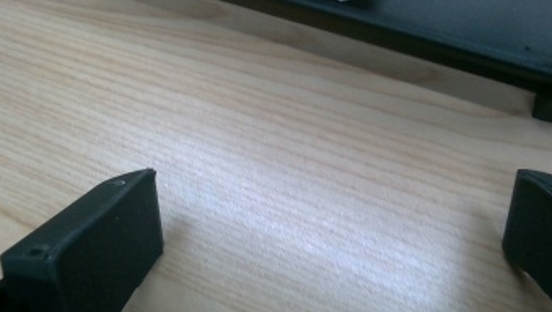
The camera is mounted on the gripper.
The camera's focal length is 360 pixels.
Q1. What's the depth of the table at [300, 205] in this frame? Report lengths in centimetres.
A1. 10.1 centimetres

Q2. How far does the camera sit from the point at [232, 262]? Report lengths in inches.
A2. 3.8 inches

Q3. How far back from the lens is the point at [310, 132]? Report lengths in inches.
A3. 4.4 inches

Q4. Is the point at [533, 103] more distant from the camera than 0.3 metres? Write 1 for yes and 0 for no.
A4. 0

